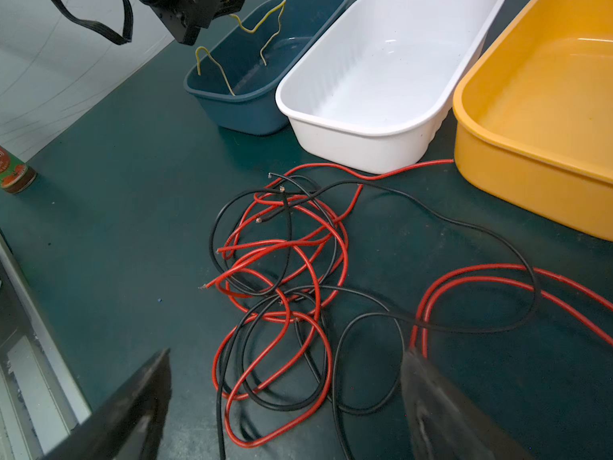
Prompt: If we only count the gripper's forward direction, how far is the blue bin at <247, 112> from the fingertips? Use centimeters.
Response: About 27.4 centimeters.

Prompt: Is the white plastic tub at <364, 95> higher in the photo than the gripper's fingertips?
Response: Yes.

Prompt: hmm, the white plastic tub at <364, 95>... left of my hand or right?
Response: Right.

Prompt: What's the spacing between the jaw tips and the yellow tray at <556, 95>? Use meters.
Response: About 0.342 meters.

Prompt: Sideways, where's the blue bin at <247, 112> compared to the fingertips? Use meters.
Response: Left by 0.042 meters.

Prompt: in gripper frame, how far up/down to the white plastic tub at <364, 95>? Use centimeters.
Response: Up by 5.6 centimeters.

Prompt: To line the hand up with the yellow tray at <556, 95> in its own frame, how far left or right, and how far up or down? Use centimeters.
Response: Right by 26.1 centimeters, up by 6.4 centimeters.

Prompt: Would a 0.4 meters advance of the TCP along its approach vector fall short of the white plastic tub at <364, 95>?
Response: No.

